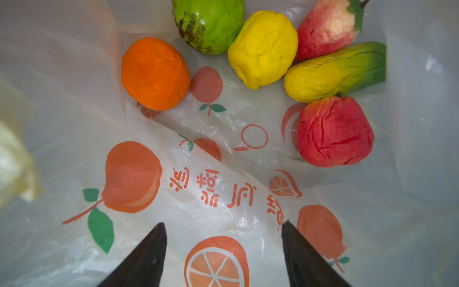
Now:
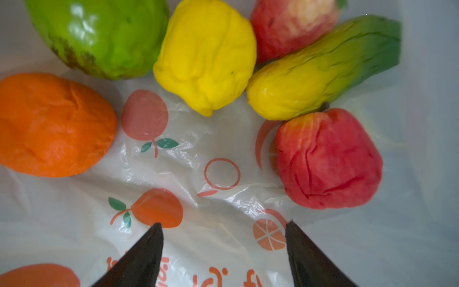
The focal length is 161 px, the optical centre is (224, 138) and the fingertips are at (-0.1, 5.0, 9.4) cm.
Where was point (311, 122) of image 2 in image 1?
[328, 100]
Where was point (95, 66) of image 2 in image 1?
[201, 35]
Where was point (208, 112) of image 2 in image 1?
[256, 85]
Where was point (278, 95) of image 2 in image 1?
[308, 81]
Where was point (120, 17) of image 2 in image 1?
[226, 9]
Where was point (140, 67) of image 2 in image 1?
[221, 44]
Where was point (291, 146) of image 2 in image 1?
[311, 115]
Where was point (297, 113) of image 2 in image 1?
[319, 96]
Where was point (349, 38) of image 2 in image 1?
[360, 52]
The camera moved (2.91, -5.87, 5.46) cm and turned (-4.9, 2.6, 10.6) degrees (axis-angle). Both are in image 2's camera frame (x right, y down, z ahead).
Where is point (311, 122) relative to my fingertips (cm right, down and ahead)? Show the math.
Same point in image 1: (328, 100)
Lens distortion: small
With the camera's turn undone = (328, 100) rotated by (4.9, -2.6, -10.6) degrees = (311, 68)
Disparity in y = 68 - 122 = -54 px
Pixels from centre = 68 - 138 = -70 px
Depth = (focal length * move down - pixels from centre * move ahead) / disparity = (161 * (-5.87) - (-70) * 5.46) / (-54) = (-945.07 - (-382.2)) / (-54) = -562.87 / (-54) = 10.4 cm
Right of the camera = (x - centre x) * depth / focal length = (311 - 224) * 10.4 / 161 = 5.6 cm
Down from the camera = (y - centre y) * depth / focal length = (122 - 138) * 10.4 / 161 = -1.0 cm
Offset = (right, down, depth) - fingertips = (5.6, -1.0, 10.4) - (-0.1, 5.0, 9.4) = (5.7, -6.0, 1.0) cm
Between the fingers? no
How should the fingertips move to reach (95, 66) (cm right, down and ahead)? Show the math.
Same point in image 1: (201, 35)
Lens distortion: small
With the camera's turn undone = (201, 35) rotated by (4.9, -2.6, -10.6) degrees = (171, 21)
Disparity in x = 171 - 95 = 76 px
Pixels from centre = 171 - 224 = -53 px
Depth = (focal length * move right - pixels from centre * move ahead) / disparity = (161 * 2.91 - (-53) * 5.46) / 76 = (468.51 - (-289.38)) / 76 = 757.89 / 76 = 10.0 cm
Right of the camera ≈ -8.0 cm
Down from the camera ≈ -4.2 cm
Offset = (right, down, depth) - fingertips = (-8.0, -4.2, 10.0) - (-0.1, 5.0, 9.4) = (-7.9, -9.2, 0.6) cm
Between the fingers? no
